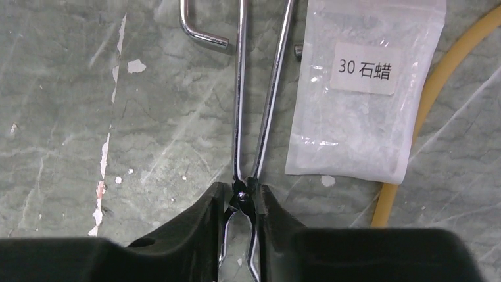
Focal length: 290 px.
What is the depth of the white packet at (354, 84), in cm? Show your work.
Actual span ≈ 5.6 cm
Endpoints: (299, 77), (420, 94)
Span in pixels = √((420 − 299)² + (94 − 77)²) = 122 px
Distance from the camera = focal length × actual span / span in pixels = 290 × 5.6 / 122 = 13.3 cm
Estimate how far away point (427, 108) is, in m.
0.137
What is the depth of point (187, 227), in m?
0.088
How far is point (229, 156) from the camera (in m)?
0.148
